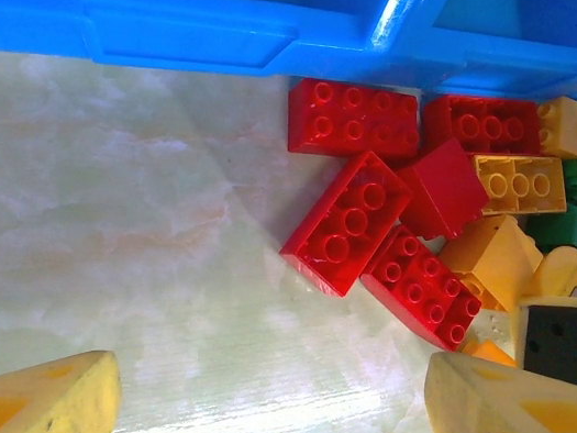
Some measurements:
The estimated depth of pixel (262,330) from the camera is 20.4 cm.
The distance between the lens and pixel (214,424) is 19.2 cm.
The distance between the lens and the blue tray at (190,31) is 15.2 cm.
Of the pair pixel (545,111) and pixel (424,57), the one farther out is pixel (545,111).
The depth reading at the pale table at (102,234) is 18.0 cm.
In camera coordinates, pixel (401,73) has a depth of 19.8 cm.
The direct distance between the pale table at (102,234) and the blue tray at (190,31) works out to 9.1 cm.
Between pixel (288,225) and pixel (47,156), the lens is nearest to pixel (47,156).
